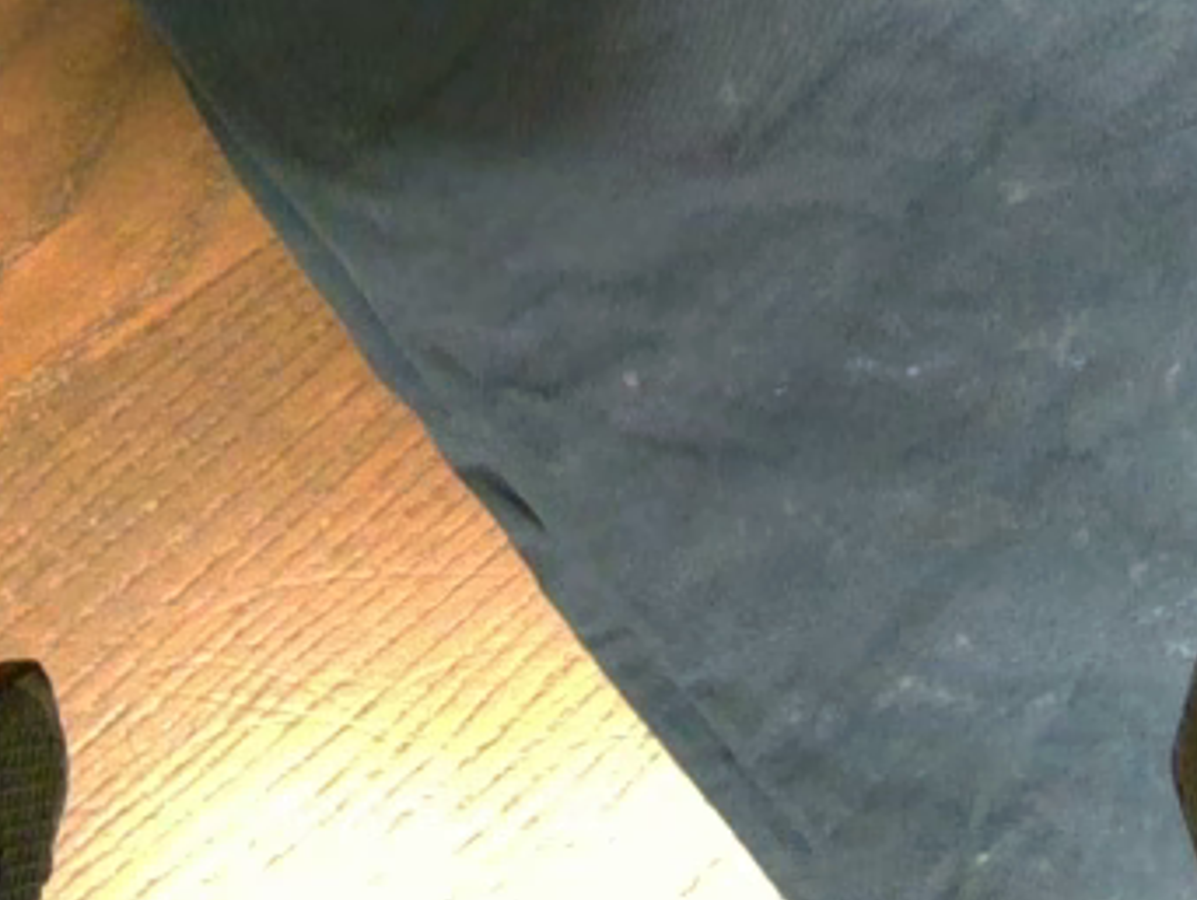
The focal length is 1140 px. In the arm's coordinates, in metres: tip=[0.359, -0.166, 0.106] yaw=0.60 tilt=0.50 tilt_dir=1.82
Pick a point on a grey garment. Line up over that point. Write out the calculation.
Grey garment: at (981, 134)
Spot straight below the gripper: (494, 553)
Offset right in the image ≈ 0.088 m
Offset up in the image ≈ 0.077 m
Image right, in the arm's axes = (cos(yaw), sin(yaw)) = (cos(0.60), sin(0.60)) = (0.825, 0.565)
Image up, in the arm's axes = (-sin(yaw), cos(yaw)) = (-0.565, 0.825)
Move = offset right × image right + offset up × image up = 0.088 × (0.825, 0.565) + 0.077 × (-0.565, 0.825) = (0.029, 0.113) m
Target = tip + move = (0.359, -0.166) + (0.029, 0.113) = (0.388, -0.053) m
Length of the move = √(0.029² + 0.113²) = 0.117 m
Lined up before moving (within 0.02 m)? 0.117 ≥ 0.02, so no
